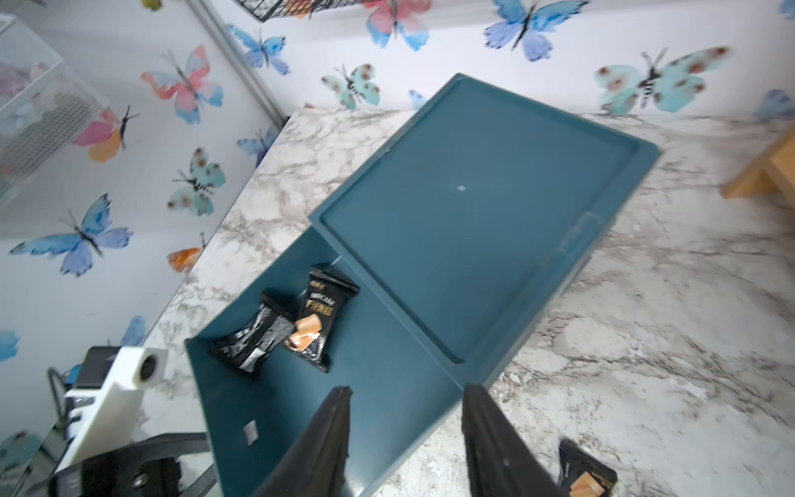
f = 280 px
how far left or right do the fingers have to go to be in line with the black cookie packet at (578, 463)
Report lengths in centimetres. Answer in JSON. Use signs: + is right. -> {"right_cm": 18.5}
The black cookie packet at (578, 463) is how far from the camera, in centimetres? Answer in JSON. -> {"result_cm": 28.9}
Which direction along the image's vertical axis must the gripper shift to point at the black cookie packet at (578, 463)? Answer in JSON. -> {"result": "down"}
